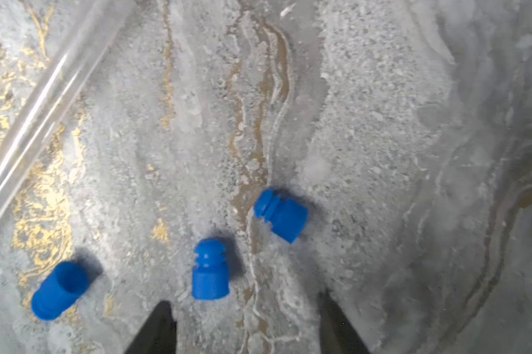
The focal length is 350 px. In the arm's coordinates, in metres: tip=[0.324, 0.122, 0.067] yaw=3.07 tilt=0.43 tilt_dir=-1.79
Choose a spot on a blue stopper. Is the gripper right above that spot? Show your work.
Blue stopper: at (210, 269)
Spot straight below the gripper: (244, 243)
Offset right in the picture ≈ -0.015 m
Offset up in the picture ≈ -0.006 m
Picture right, in the arm's axes = (cos(yaw), sin(yaw)) = (cos(3.07), sin(3.07)) = (-0.997, 0.072)
Picture up, in the arm's axes = (-sin(yaw), cos(yaw)) = (-0.072, -0.997)
Move = offset right × picture right + offset up × picture up = -0.015 × (-0.997, 0.072) + (-0.006) × (-0.072, -0.997) = (0.015, 0.005) m
New position = tip + move = (0.324, 0.122) + (0.015, 0.005) = (0.339, 0.127) m
Length of the move = √(0.015² + 0.005²) = 0.016 m
Lined up (within 0.02 m)? 0.016 < 0.02, so yes
